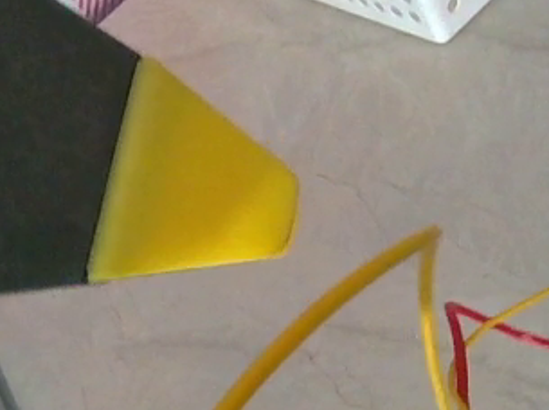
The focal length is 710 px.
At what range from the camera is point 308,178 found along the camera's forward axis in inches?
16.67

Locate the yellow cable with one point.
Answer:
(310,329)

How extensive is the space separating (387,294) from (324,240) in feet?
0.167

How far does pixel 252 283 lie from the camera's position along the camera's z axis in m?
0.396

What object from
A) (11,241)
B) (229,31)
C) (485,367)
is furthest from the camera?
(229,31)

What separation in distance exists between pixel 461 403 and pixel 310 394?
0.071 meters

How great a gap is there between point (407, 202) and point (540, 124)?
7.4cm

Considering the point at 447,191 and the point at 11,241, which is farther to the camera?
the point at 447,191

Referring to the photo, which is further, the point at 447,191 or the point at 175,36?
the point at 175,36

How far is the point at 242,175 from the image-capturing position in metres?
0.115

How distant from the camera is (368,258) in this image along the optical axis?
0.374m

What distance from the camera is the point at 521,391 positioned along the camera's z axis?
0.305 meters

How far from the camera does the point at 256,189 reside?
11.7 centimetres

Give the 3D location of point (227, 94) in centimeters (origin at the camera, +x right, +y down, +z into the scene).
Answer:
(-3.4, -7.9, 50.4)

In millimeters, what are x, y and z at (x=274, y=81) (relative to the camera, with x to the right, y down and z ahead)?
(-1, -84, 490)

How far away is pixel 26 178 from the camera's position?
0.102 metres

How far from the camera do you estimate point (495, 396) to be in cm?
30.8
